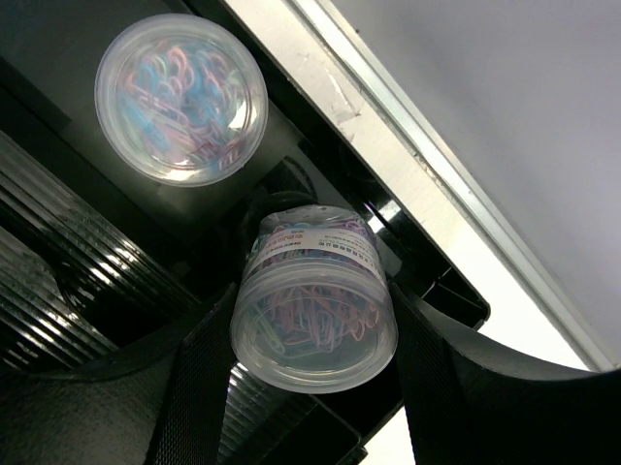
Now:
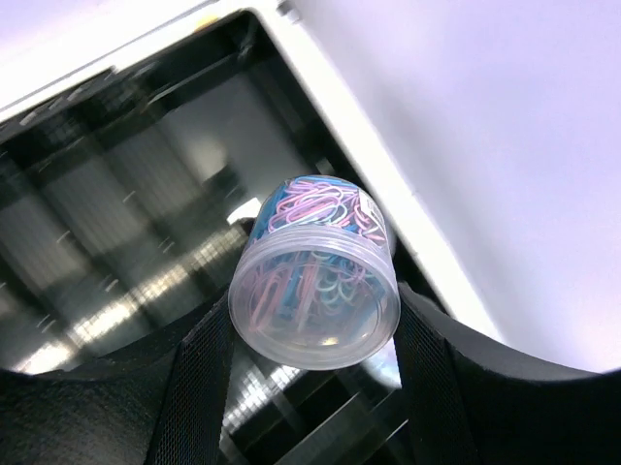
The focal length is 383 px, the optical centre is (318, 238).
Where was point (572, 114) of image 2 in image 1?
out of view
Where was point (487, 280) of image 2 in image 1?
[470, 143]
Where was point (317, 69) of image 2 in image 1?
out of view
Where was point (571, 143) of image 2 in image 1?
out of view
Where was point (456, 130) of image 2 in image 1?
out of view
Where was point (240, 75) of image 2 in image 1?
out of view
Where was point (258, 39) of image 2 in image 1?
out of view
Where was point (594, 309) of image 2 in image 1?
out of view
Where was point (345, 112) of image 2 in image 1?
out of view
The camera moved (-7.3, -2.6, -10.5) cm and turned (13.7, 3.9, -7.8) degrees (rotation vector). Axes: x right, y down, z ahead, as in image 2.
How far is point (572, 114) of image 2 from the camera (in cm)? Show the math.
Same point in image 1: out of view, so can't triangulate
Depth ≈ 18.0 cm
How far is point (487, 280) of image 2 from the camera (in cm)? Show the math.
Same point in image 1: (470, 143)
Lens distortion: small
Corrected for the turn = (470, 143) rotated by (-13.7, -3.9, 7.8) degrees = (442, 256)
Shift in x = 442 − 487 = -45 px
Pixels from centre = 442 − 318 = 124 px
Depth = (focal length × move right − pixels from centre × move ahead) ÷ shift = (383 × (-7.3) − 124 × (-10.5)) ÷ (-45) = (-2795.9 − (-1302)) ÷ (-45) = -1493.9 ÷ (-45) = 33.2 cm
